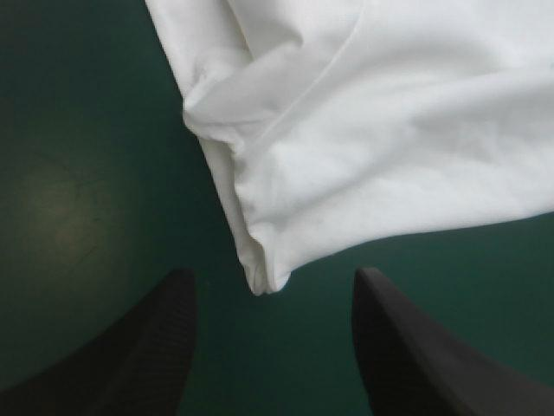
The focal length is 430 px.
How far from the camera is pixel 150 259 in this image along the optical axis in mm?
216

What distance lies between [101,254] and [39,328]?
0.05 metres

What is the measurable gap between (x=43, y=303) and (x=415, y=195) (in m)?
0.20

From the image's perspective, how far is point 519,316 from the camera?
0.771ft

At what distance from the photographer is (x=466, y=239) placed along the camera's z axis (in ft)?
0.75

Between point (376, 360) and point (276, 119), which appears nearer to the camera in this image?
point (376, 360)

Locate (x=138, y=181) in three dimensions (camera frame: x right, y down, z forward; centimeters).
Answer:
(-6.7, -0.3, 21.2)

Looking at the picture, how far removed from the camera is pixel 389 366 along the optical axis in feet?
0.29

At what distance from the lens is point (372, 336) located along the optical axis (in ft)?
0.33

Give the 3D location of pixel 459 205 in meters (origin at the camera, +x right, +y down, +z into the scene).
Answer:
(0.097, 0.010, 0.225)

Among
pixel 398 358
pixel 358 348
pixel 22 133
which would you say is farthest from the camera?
pixel 22 133

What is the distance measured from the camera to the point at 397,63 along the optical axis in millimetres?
212

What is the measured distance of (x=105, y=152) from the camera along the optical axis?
20.9cm

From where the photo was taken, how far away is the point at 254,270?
8.60 inches

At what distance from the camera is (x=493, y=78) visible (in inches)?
8.36

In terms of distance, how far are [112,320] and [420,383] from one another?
0.18 metres

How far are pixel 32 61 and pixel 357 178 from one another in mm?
165

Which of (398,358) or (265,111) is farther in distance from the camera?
(265,111)

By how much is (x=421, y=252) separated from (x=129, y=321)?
17.6 cm

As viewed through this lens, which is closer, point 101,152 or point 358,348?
point 358,348

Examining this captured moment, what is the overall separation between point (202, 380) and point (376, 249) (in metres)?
0.11

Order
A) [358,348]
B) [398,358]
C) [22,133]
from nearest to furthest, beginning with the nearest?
[398,358] < [358,348] < [22,133]

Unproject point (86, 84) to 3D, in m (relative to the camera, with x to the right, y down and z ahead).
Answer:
(-0.089, -0.049, 0.205)
